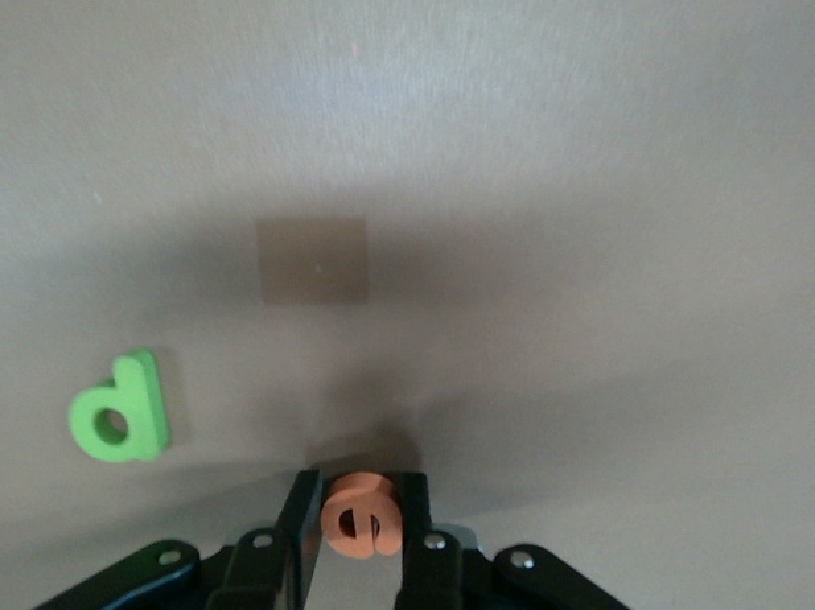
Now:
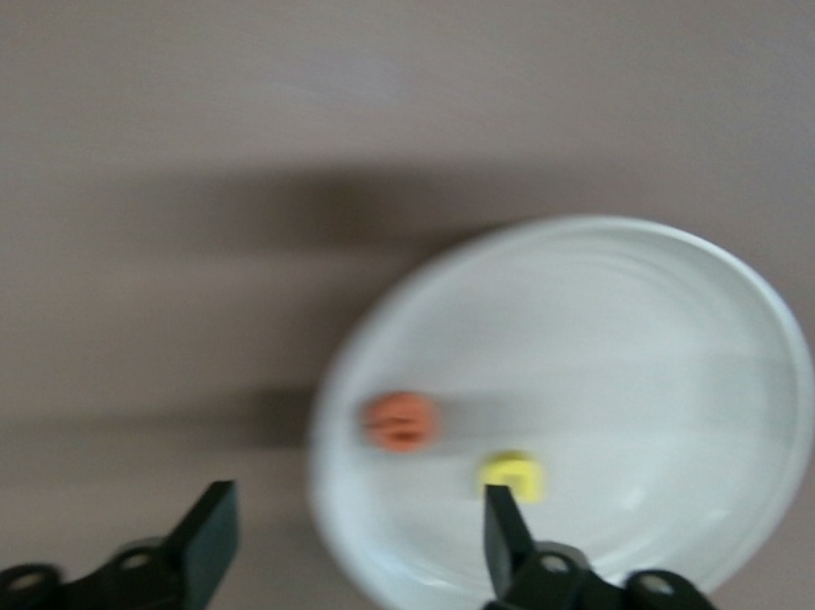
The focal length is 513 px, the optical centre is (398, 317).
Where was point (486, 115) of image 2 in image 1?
out of view
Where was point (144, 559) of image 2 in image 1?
on the gripper
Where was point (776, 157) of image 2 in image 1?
out of view
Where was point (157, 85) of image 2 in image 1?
out of view
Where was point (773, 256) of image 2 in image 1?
out of view
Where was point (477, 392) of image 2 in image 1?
out of view
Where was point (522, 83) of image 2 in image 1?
out of view
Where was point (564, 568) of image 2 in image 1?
on the gripper
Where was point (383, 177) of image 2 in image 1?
out of view
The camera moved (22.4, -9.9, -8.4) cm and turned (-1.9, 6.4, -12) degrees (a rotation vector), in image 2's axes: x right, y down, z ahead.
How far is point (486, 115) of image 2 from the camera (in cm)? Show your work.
Same point in image 1: out of view, so can't triangulate
Depth ≈ 18.6 cm
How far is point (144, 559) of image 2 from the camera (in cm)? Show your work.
Same point in image 1: it moves with the camera, so can't triangulate
Depth ≈ 11.0 cm
